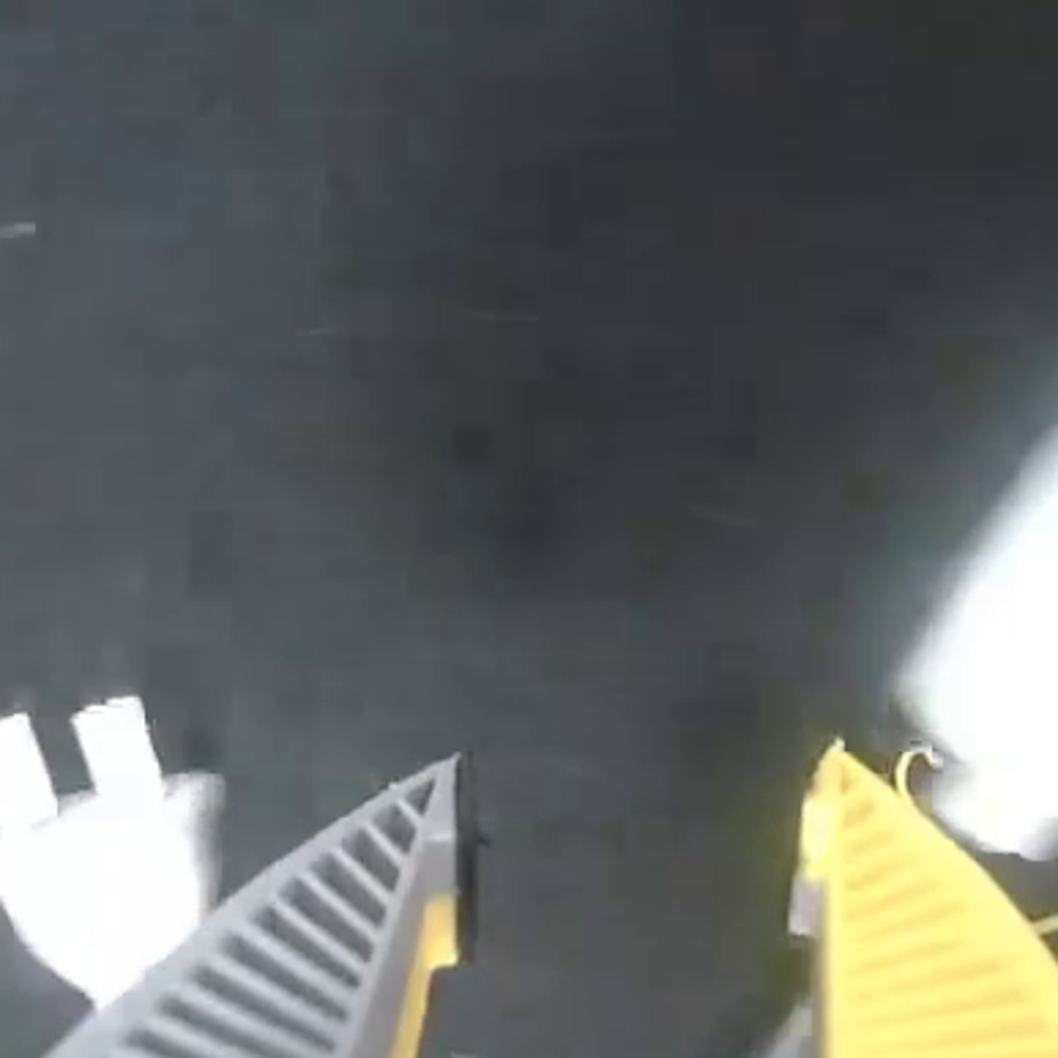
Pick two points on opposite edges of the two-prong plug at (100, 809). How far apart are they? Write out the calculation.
True size ≈ 3.0 cm
Opposite edges: (3, 911), (155, 754)
Size in the image = √((155 - 3)² + (911 - 754)²) = 219 px
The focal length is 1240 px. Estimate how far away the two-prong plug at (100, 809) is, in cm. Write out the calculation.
Distance from the camera = focal length · true size / size in the image = 1240 · 3.0 / 219 = 17.0 cm
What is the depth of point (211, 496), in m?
0.151
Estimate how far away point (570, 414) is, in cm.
14.9
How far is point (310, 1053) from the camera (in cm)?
8.9
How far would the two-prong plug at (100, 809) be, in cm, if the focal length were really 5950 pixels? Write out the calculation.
Distance from the camera = focal length · true size / size in the image = 5950 · 3.0 / 219 = 81.5 cm
